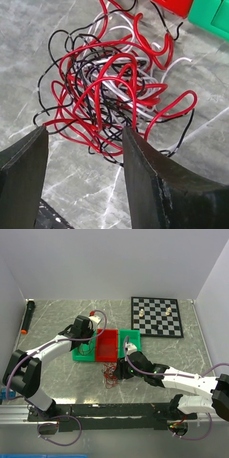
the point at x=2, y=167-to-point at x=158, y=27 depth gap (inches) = 4.9
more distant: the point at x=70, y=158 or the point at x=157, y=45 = point at x=70, y=158
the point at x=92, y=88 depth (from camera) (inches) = 7.7
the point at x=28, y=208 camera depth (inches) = 4.2
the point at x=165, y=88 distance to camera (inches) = 7.7
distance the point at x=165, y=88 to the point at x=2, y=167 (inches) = 5.5
